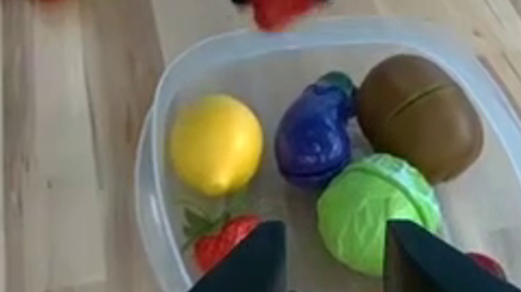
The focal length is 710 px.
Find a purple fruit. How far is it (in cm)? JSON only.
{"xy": [312, 139], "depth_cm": 31.8}
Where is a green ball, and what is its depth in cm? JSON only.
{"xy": [379, 193], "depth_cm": 29.6}
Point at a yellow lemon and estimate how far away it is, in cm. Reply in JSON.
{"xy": [215, 130], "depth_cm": 31.3}
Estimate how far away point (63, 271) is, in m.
0.313
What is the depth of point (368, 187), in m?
0.298
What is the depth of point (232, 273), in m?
0.085
